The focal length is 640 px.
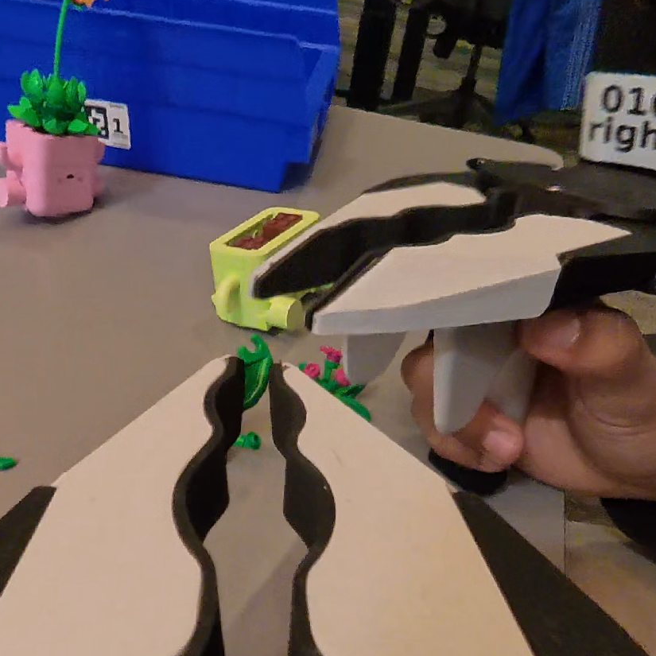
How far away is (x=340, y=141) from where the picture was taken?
59.0cm

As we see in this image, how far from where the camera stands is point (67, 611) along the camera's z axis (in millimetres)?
69

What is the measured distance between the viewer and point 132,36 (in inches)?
16.88

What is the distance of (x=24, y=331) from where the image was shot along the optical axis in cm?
31.8

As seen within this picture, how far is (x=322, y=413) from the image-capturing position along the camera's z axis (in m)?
0.114

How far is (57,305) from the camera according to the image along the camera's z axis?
341 millimetres

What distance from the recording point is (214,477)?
0.099m

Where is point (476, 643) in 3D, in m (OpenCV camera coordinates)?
(0.016, 0.037, 0.070)

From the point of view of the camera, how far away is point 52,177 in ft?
1.281

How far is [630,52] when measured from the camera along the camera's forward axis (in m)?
0.236
